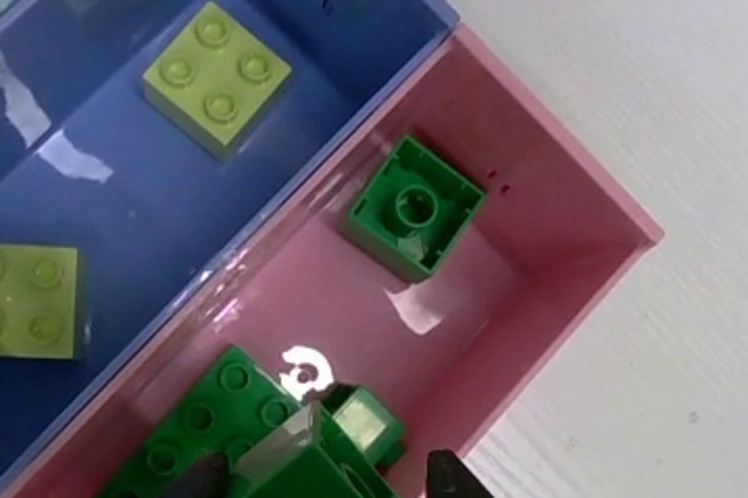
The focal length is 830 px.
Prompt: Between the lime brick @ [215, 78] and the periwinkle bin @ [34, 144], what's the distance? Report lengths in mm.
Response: 59 mm

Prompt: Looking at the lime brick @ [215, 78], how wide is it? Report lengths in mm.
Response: 32 mm

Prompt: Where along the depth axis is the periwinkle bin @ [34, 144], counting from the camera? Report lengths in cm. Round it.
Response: 25 cm

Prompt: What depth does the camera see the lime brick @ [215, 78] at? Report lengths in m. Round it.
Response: 0.24 m

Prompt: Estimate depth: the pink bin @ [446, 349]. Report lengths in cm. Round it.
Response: 27 cm

